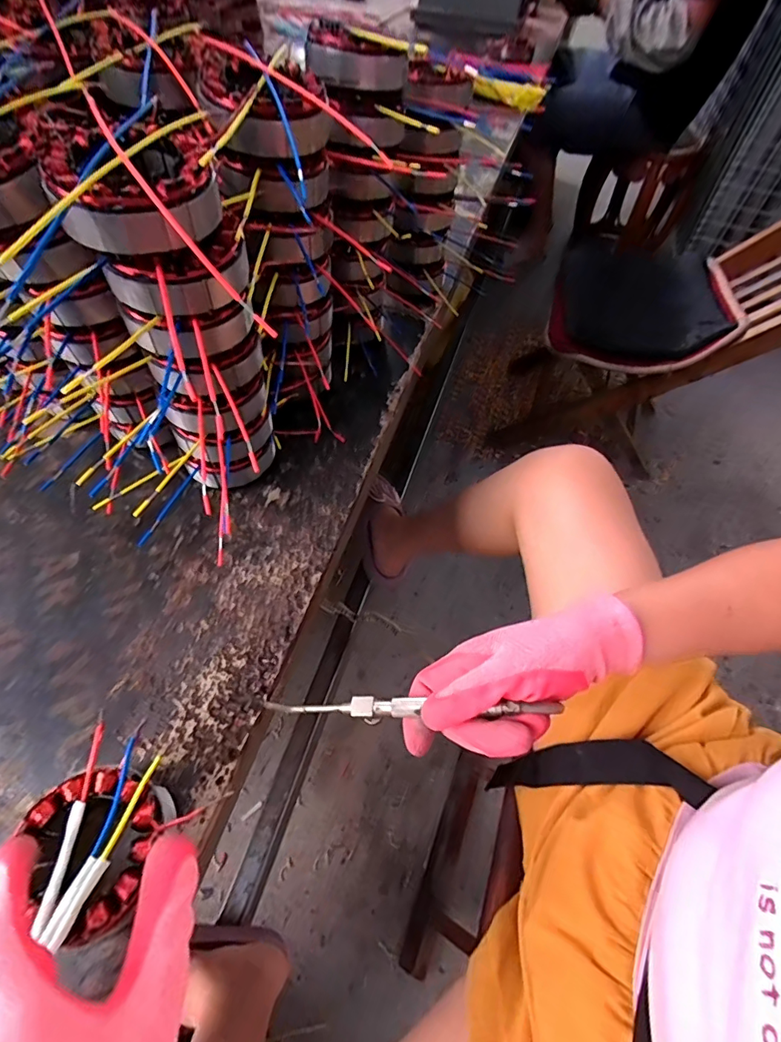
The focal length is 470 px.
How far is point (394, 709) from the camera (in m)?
0.291
